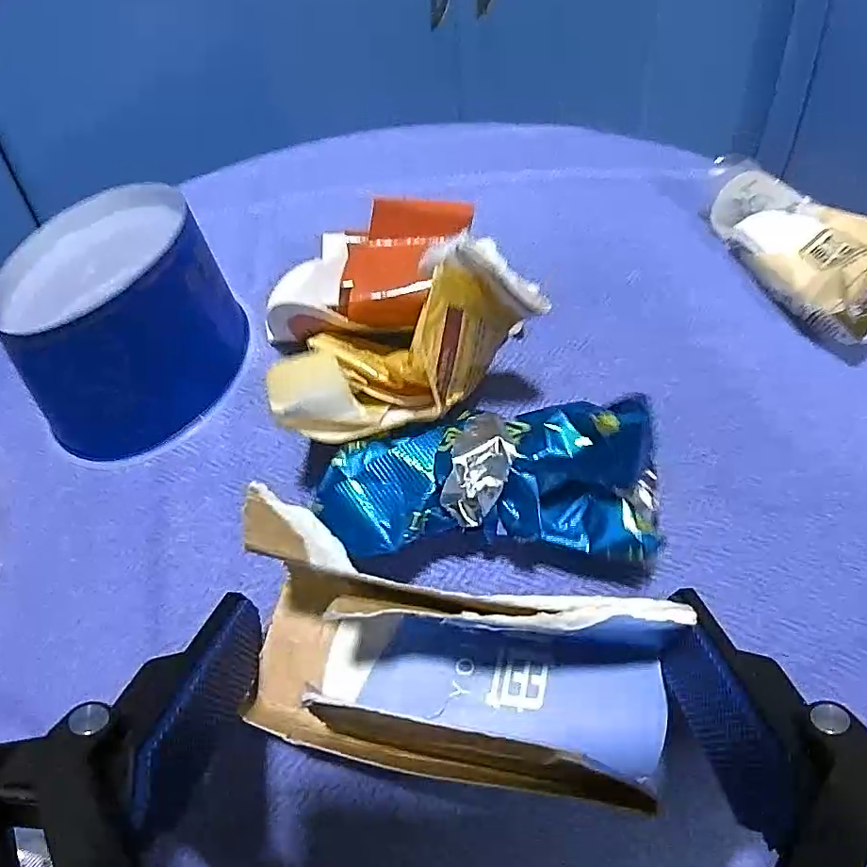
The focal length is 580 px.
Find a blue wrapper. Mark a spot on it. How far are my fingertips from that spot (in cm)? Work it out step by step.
Where the fingertips would meet: at (457, 608), depth ≈ 13.1 cm
Blue wrapper: at (567, 481), depth ≈ 11.9 cm
Ahead = object depth - fingertip depth = 11.9 - 13.1 = -1.2 cm
Right of the fingertips ≈ 2.3 cm
Down from the fingertips ≈ -3.0 cm
Distance = sqrt(ahead^2 + right^2 + down^2) = sqrt((-1.2)^2 + 2.3^2 + (-3.0)^2) = 4.0 cm
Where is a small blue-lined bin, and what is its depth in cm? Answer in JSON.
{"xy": [118, 318], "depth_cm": 13.0}
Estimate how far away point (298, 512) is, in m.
0.10
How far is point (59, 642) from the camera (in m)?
0.13
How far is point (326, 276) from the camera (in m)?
0.17
